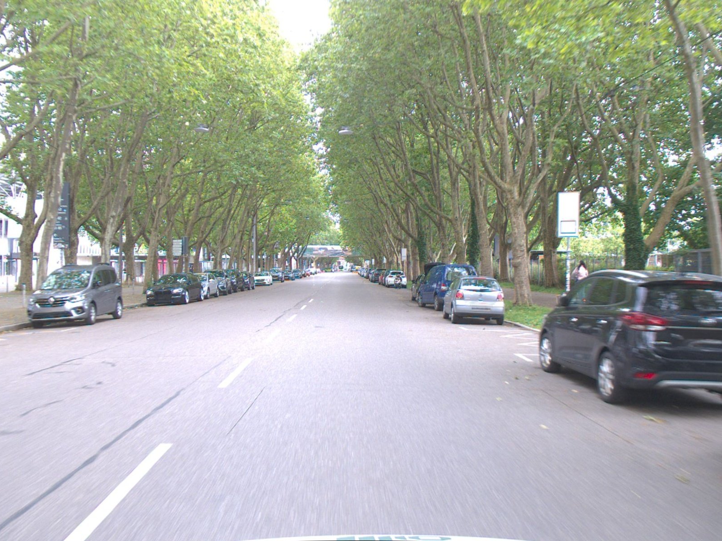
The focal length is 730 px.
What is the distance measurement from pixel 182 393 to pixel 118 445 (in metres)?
2.55

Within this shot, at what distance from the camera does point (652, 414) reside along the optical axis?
8.32 m

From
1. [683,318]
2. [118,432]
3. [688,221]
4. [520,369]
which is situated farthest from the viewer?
[688,221]

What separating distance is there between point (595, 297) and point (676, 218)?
29272 mm

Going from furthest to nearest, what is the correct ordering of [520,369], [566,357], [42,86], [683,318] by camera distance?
[42,86]
[520,369]
[566,357]
[683,318]

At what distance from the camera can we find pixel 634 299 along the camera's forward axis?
29.4 ft

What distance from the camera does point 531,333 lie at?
1911 cm

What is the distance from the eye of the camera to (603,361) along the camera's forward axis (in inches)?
368

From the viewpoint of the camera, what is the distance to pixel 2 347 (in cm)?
1584

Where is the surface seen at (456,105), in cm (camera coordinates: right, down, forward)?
(376, -622, 2875)

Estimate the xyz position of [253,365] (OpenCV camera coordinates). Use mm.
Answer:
(-1708, 1448, 11629)

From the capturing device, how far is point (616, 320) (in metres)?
8.91

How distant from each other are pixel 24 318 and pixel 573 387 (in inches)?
792

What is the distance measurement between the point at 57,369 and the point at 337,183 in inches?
2616

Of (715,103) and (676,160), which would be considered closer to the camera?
(715,103)

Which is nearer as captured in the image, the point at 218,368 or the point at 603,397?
the point at 603,397

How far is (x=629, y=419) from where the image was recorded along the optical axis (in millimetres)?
7931

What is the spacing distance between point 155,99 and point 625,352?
2596 cm

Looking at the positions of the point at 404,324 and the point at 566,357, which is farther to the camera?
the point at 404,324

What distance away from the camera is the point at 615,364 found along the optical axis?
359 inches

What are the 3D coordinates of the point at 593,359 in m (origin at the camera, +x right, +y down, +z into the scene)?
(3.15, 1.14, 9.90)

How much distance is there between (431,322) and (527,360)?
1002 cm

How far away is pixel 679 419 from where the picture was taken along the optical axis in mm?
8066
